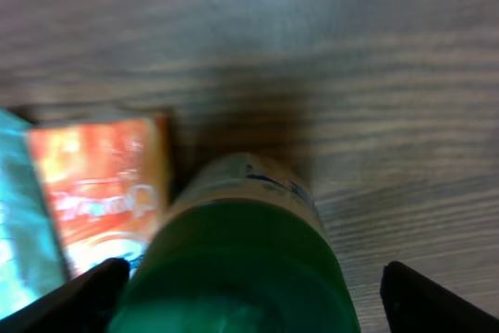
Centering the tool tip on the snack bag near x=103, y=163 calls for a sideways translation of 0.063 metres to the left.
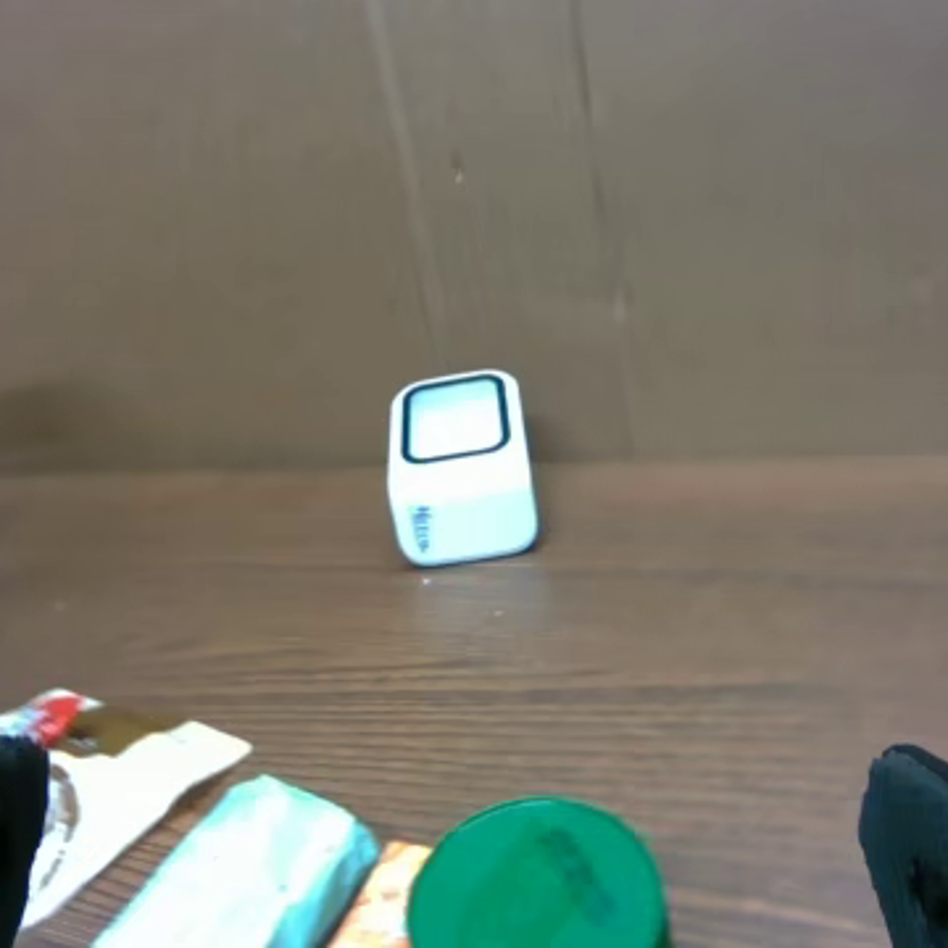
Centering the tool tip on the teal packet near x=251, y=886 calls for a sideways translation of 0.075 metres to the left.
